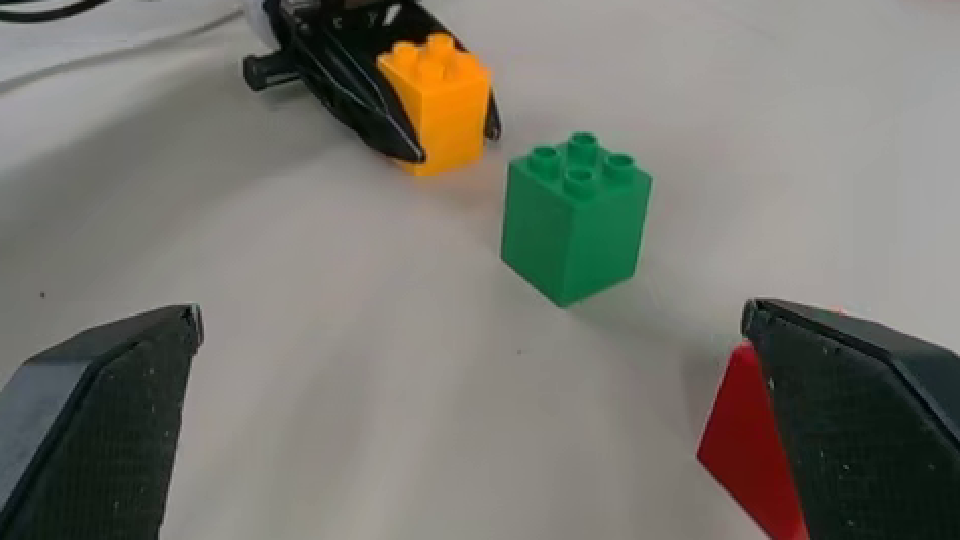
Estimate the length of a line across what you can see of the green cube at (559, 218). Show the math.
Actual size ≈ 4.2 cm
Opposite edges: (506, 213), (641, 226)
Size in pixels = √((641 − 506)² + (226 − 213)²) = 136 px
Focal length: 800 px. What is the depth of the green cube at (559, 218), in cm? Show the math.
Depth = focal length × actual size ÷ size in pixels = 800 × 4.2 ÷ 136 = 24.7 cm
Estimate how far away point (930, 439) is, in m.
0.068
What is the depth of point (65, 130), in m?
0.341
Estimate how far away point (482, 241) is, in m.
0.279
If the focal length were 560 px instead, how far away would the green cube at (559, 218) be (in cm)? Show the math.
Depth = focal length × actual size ÷ size in pixels = 560 × 4.2 ÷ 136 = 17.3 cm
